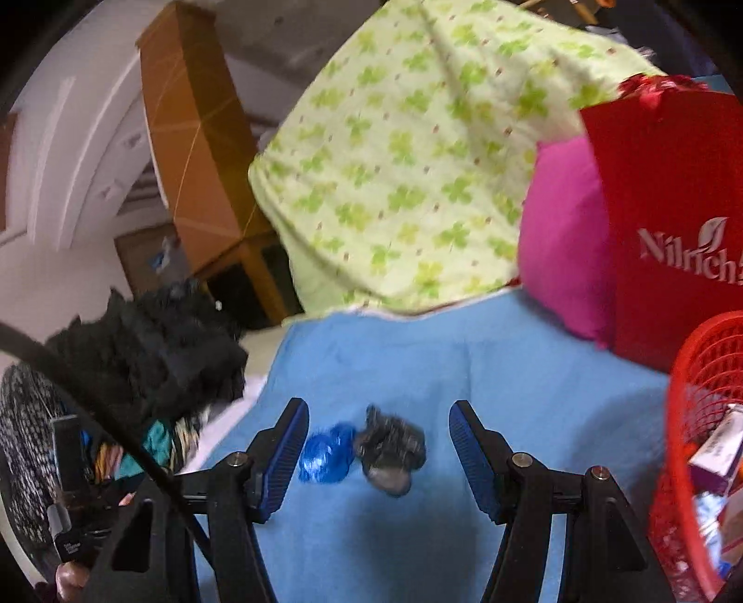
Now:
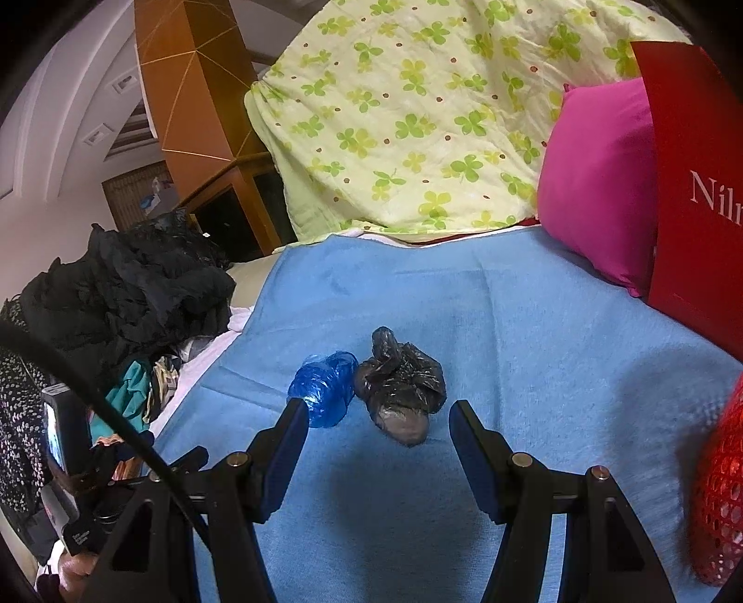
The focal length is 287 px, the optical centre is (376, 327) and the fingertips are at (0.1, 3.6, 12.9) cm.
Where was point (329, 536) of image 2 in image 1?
[332, 566]
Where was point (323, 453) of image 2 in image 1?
[327, 503]
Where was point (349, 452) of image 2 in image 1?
[349, 502]
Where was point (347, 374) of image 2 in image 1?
[347, 441]
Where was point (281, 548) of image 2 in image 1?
[292, 575]
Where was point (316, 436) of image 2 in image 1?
[322, 489]
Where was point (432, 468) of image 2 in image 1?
[417, 514]
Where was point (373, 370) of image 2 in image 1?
[366, 438]
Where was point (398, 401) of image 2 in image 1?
[385, 461]
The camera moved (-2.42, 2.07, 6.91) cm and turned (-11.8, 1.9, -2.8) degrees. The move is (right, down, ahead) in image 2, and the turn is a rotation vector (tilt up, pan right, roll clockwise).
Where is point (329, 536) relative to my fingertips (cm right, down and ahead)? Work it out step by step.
Match in image 1: (332, 566)
Lens distortion: too large to triangulate
Estimated depth ≈ 18.4 cm
Right of the camera ≈ -3.8 cm
Down from the camera ≈ 17.0 cm
From the fingertips = (right, down, depth) - fingertips = (-3.8, 17.0, 18.4) - (0.1, 3.6, 12.9) = (-3.9, 13.4, 5.5) cm
Between the fingers? no
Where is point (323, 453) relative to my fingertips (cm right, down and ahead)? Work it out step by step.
Match in image 1: (327, 503)
Lens distortion: too large to triangulate
Estimated depth ≈ 26.3 cm
Right of the camera ≈ -5.3 cm
Down from the camera ≈ 12.6 cm
From the fingertips = (right, down, depth) - fingertips = (-5.3, 12.6, 26.3) - (0.1, 3.6, 12.9) = (-5.4, 9.0, 13.4) cm
Between the fingers? no
